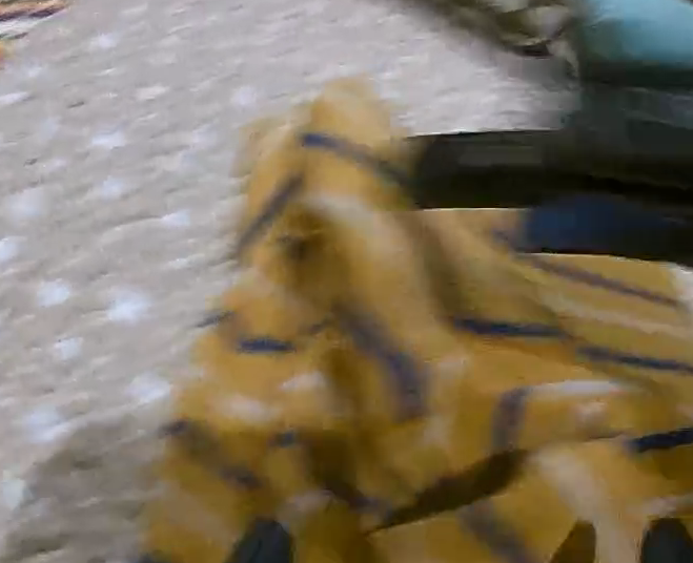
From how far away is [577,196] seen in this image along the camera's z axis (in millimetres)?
133

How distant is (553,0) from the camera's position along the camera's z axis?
55.6cm

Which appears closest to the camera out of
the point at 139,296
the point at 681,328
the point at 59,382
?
the point at 59,382

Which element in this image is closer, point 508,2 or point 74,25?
point 74,25

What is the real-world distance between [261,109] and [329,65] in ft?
0.321

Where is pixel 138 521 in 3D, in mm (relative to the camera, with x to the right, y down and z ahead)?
(-62, 66, 170)

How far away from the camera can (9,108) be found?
26.9 cm

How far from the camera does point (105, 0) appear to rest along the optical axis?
1.230 feet

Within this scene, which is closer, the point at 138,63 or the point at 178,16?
the point at 138,63

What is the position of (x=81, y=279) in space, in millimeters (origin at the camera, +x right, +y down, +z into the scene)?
(-97, -3, 223)

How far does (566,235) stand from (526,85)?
409mm

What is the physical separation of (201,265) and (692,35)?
1.811ft

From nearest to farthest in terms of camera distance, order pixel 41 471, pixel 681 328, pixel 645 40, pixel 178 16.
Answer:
pixel 41 471 < pixel 681 328 < pixel 178 16 < pixel 645 40

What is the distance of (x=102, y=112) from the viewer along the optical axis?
0.292 meters

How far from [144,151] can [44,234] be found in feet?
0.238

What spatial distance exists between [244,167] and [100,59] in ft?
0.366

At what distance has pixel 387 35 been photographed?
1.674 ft

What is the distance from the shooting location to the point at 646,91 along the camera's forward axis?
0.099 metres

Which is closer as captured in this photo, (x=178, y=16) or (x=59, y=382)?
(x=59, y=382)

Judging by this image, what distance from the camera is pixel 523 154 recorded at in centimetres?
13.5

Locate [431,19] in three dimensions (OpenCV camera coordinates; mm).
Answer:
(72, -251, 579)

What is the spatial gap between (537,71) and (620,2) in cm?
11.5

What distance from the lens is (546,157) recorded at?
0.130 meters
